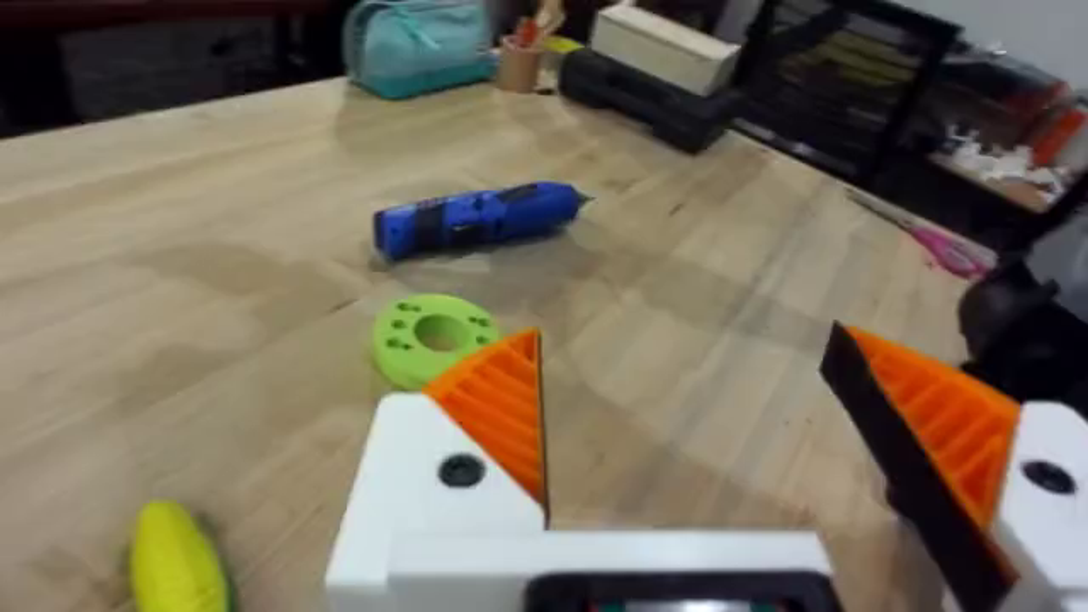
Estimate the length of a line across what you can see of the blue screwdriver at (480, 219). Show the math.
Physical size ≈ 4.7 cm
Edges: (476, 190), (485, 244)
Apparent size = √((485 - 476)² + (244 - 190)²) = 55 px
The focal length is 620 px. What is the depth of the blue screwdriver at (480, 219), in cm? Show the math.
Depth = focal length · physical size / apparent size = 620 · 4.7 / 55 = 53.0 cm
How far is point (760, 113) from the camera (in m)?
1.800
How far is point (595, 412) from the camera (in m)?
0.431
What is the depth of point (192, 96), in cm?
215.0
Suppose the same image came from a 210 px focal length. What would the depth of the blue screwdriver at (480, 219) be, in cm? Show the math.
Depth = focal length · physical size / apparent size = 210 · 4.7 / 55 = 17.9 cm
